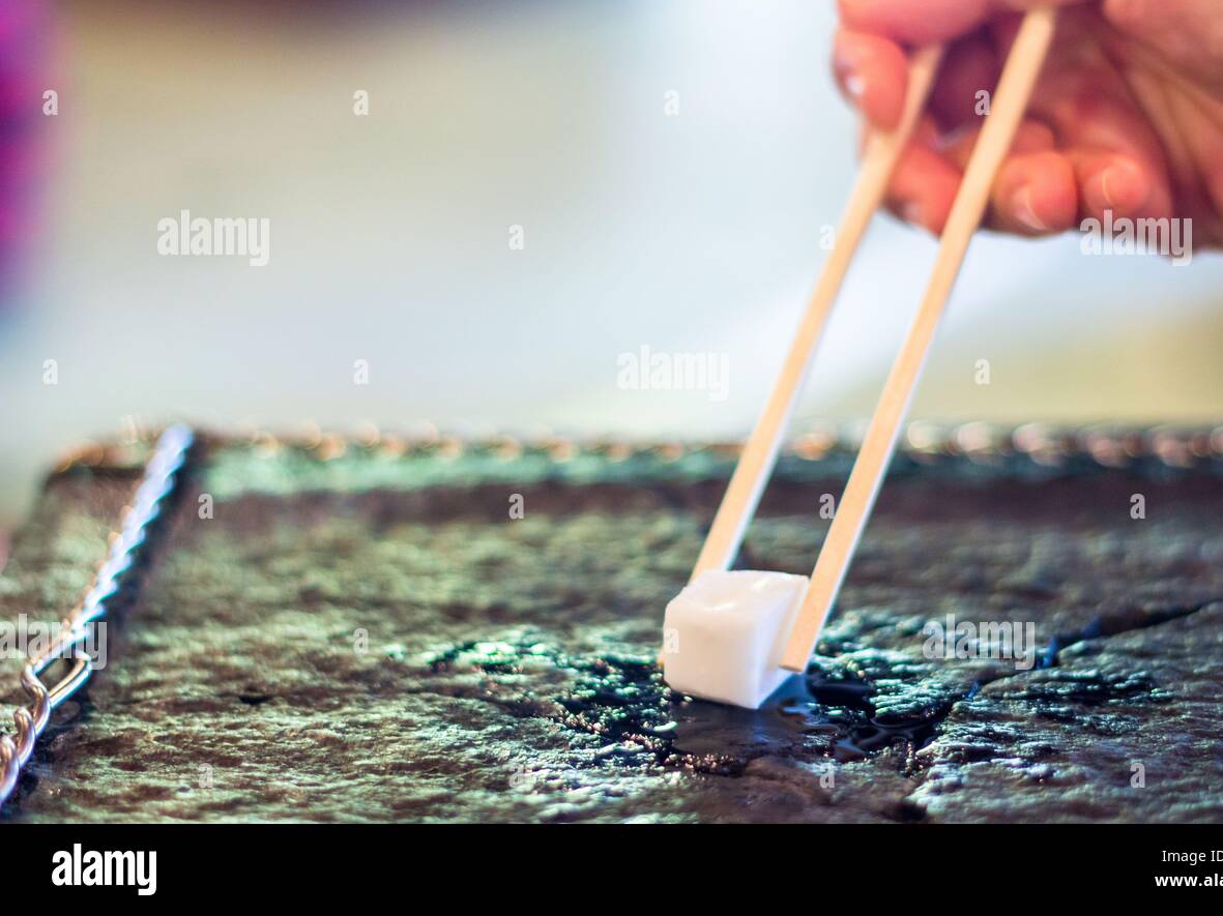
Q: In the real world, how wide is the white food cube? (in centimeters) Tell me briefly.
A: 3.0 cm
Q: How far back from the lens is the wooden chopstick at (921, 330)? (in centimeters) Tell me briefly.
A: 48.2 cm from the camera.
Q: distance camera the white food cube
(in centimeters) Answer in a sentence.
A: It's about 44.6 cm away.
